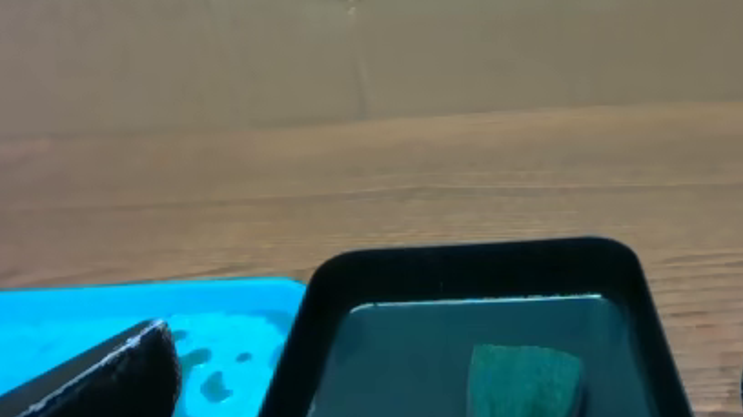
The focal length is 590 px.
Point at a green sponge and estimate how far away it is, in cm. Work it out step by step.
Pixel: (525, 385)
Endpoints: (468, 403), (577, 413)
Size in pixels = sqrt((577 - 468)^2 + (413 - 403)^2) = 109 px
Real size: about 5.2 cm
Depth = focal length * real size / size in pixels = 590 * 5.2 / 109 = 28.1 cm
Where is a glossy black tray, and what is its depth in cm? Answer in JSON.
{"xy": [408, 305], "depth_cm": 36.9}
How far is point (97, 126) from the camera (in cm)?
69.1
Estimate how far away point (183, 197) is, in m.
0.535
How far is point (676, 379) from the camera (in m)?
0.264
